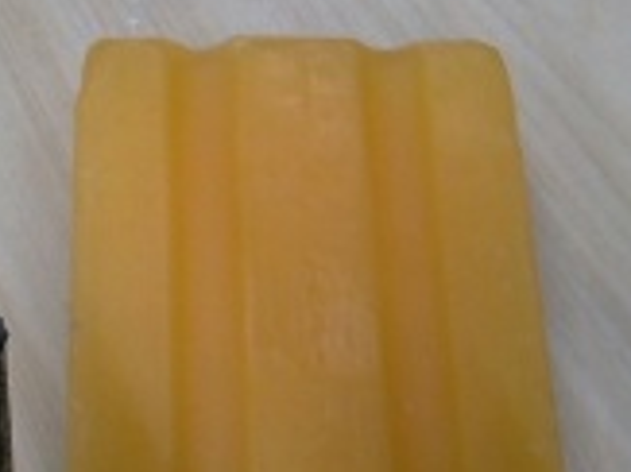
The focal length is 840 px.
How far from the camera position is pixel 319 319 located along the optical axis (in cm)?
12.6

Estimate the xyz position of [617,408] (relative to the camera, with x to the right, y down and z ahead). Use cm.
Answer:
(5.5, 3.2, 15.7)

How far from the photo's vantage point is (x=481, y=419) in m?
0.124

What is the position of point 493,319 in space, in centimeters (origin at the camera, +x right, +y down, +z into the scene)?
(2.7, 1.3, 12.9)

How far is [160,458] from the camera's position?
0.116 meters

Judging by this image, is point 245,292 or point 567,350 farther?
point 567,350

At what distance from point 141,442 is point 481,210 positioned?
0.063 m

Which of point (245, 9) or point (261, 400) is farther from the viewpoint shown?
point (245, 9)

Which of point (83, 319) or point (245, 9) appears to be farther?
point (245, 9)

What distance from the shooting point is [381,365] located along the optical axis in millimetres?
125

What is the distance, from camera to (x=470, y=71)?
143 mm

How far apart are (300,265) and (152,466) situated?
0.122ft

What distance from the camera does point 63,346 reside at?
0.147 metres

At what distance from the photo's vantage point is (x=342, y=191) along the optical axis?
0.439 feet

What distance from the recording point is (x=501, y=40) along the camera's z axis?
0.180 metres

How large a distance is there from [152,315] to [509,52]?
0.098m

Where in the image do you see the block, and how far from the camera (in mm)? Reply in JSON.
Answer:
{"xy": [327, 400], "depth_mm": 122}

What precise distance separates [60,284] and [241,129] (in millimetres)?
46
